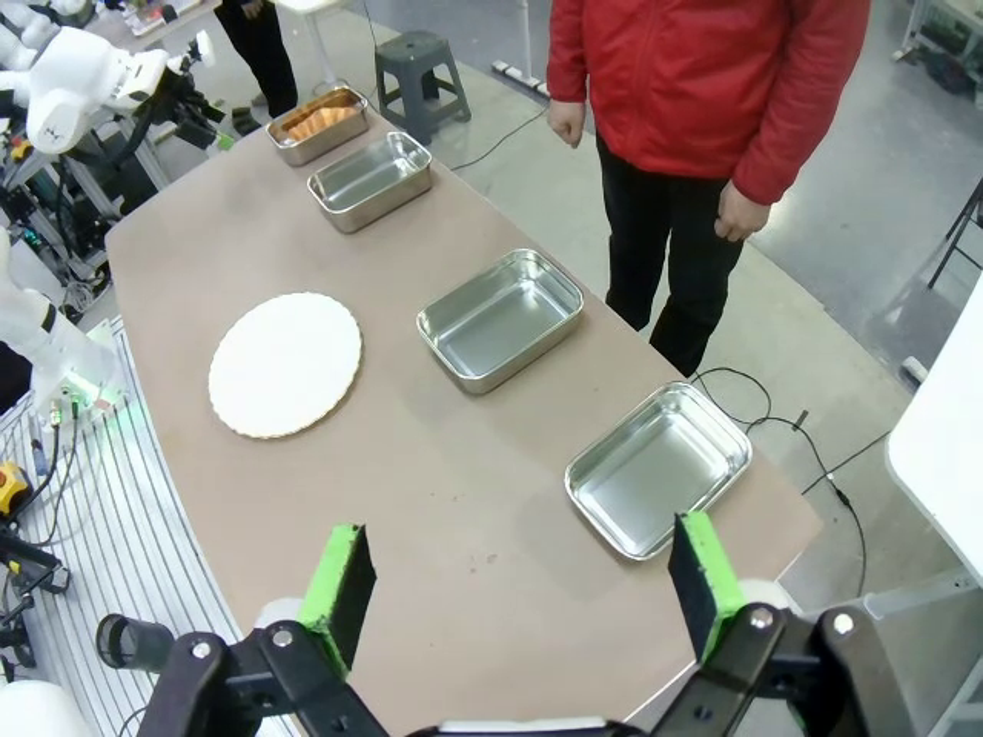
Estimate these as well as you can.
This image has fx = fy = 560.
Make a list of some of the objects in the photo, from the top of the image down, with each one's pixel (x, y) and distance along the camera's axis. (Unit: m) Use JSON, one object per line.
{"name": "gray plastic stool", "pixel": [412, 57], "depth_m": 1.997}
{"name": "white table", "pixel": [524, 76], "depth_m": 2.487}
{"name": "bread", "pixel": [321, 118], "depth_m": 0.966}
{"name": "rectangular metal tray", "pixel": [295, 154], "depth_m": 0.900}
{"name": "rectangular metal tray", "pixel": [378, 178], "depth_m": 0.880}
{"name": "rectangular metal tray", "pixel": [486, 330], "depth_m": 0.706}
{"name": "round white board", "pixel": [286, 363], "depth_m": 0.710}
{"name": "rectangular metal tray", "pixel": [676, 452], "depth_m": 0.600}
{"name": "white table", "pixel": [934, 452], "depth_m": 0.559}
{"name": "black cylinder", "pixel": [123, 642], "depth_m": 0.600}

